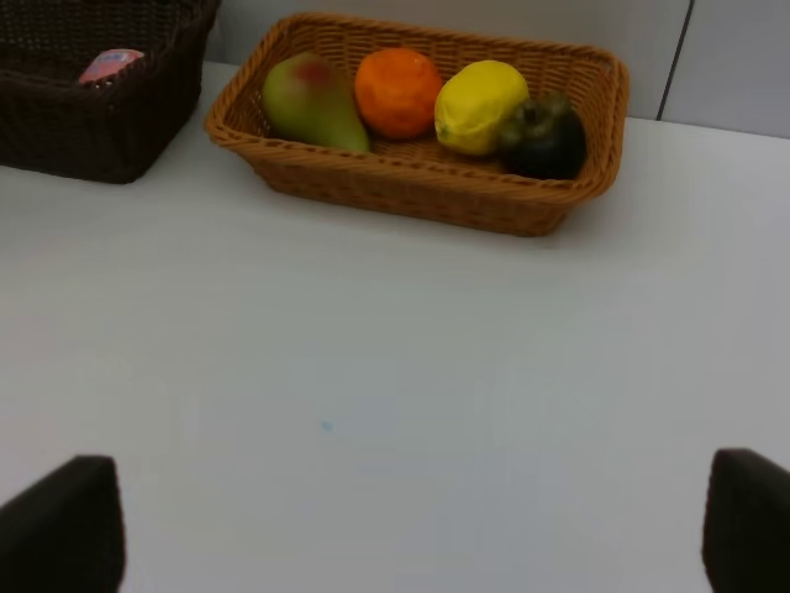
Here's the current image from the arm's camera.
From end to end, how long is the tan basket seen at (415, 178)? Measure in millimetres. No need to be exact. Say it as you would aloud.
Two hundred ninety-seven millimetres.

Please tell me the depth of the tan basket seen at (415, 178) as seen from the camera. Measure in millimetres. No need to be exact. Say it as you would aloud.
Five hundred two millimetres.

